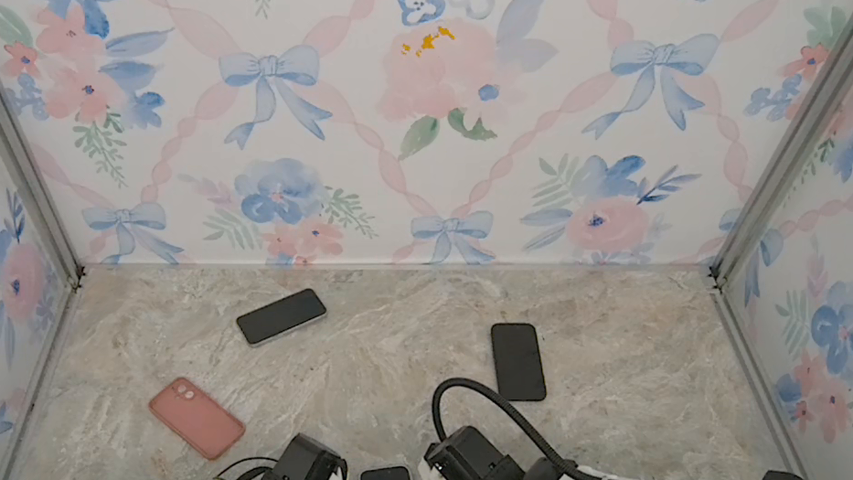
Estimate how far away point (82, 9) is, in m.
0.907
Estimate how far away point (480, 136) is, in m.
1.066
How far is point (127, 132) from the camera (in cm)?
105.9
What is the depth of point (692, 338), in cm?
113.9
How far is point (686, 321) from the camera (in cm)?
116.6
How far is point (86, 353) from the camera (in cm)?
111.7
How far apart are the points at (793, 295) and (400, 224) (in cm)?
64.2
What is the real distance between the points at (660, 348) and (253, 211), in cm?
72.0
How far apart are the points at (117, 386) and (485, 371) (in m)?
0.582
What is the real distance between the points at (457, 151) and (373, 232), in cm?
21.6
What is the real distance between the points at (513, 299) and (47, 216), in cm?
80.6
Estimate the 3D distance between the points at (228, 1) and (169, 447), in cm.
62.7
